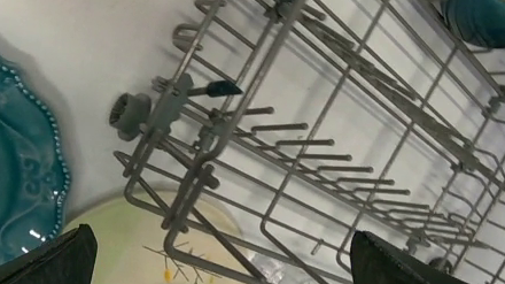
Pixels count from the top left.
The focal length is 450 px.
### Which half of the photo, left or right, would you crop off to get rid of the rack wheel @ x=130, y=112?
left

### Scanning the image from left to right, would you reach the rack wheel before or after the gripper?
before

